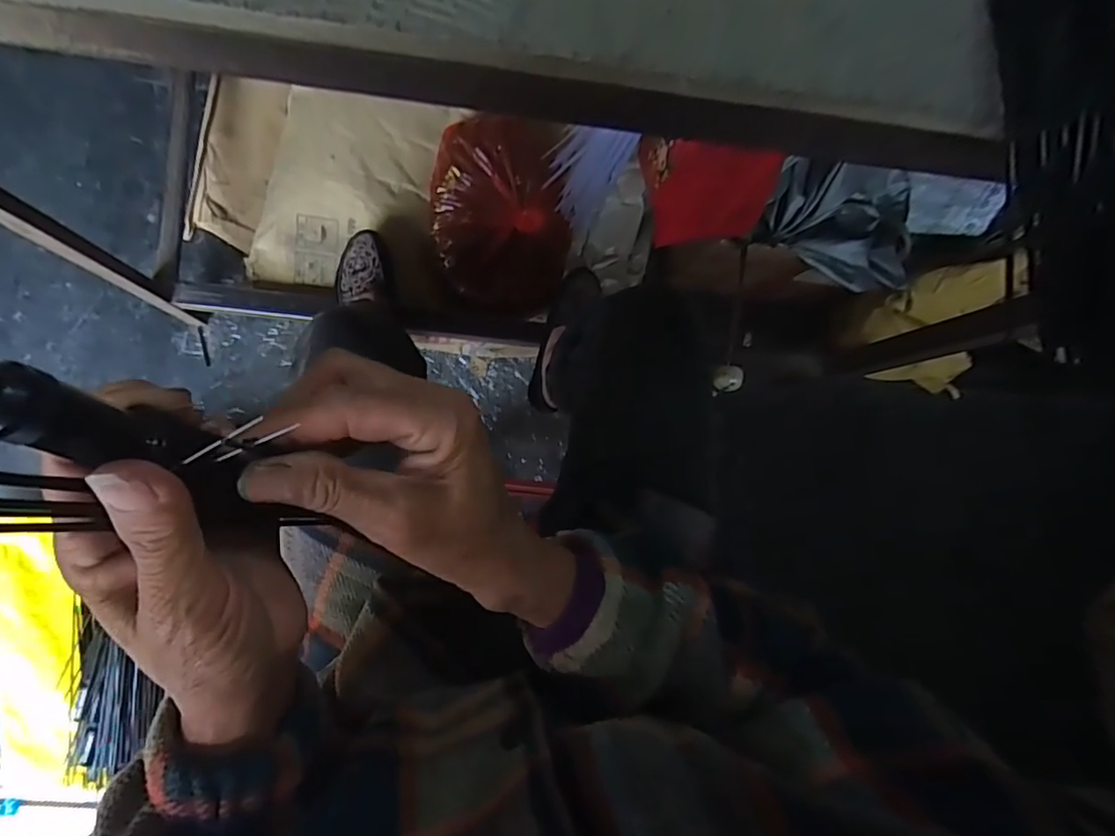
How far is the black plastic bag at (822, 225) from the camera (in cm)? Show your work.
Edges: (751, 236), (911, 235)
Actual size ≈ 23.4 cm
Size in pixels = sqrt((911 - 751)^2 + (236 - 235)^2) = 160 px
Focal length ≈ 560 px
Distance = focal length * actual size / size in pixels = 560 * 23.4 / 160 = 81.9 cm
